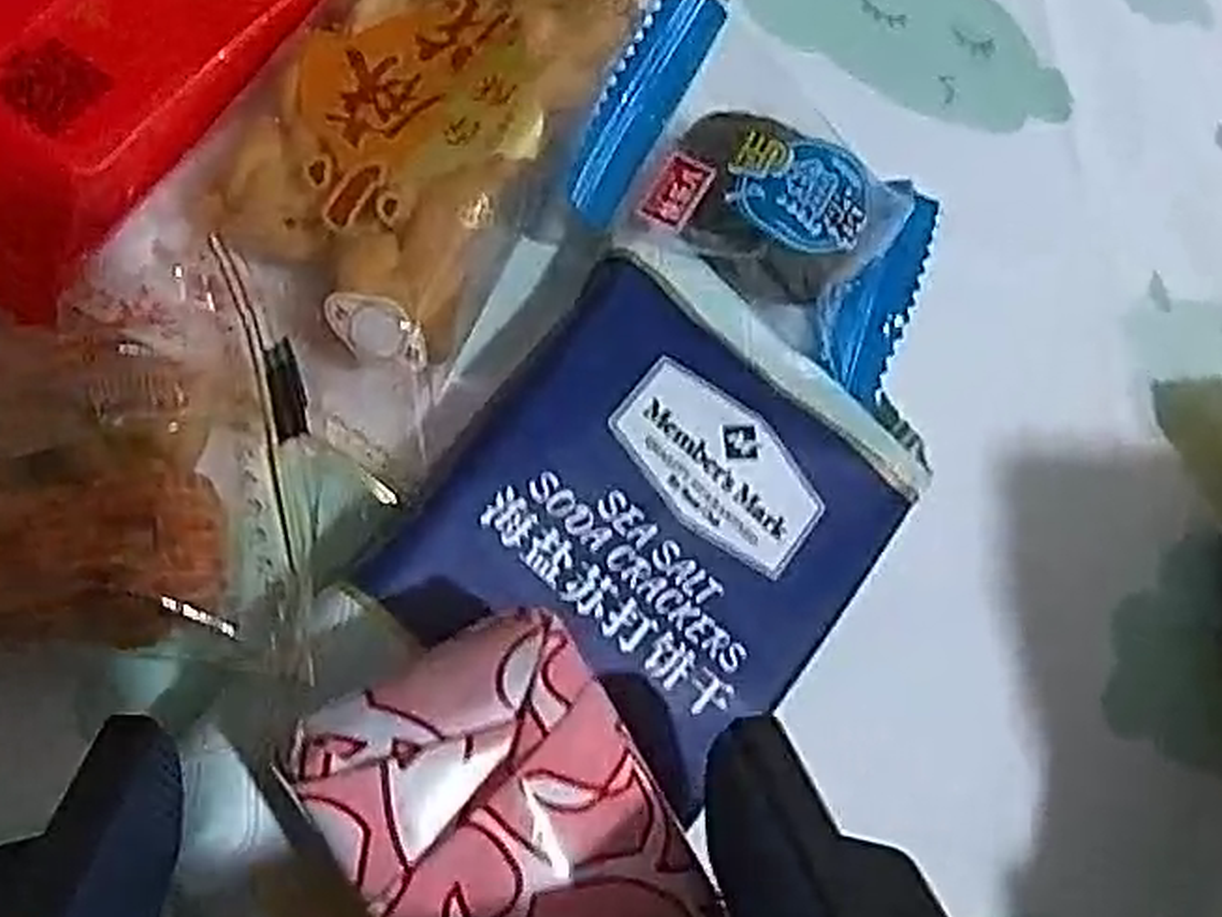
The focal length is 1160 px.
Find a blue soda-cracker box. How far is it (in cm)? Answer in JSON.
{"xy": [661, 504], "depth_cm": 14.2}
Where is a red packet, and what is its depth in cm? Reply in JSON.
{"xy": [120, 17], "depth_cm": 15.3}
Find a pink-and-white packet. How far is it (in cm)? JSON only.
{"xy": [530, 859], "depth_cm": 10.4}
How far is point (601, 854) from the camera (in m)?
0.105
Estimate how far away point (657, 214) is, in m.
0.154
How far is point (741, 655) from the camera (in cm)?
14.0
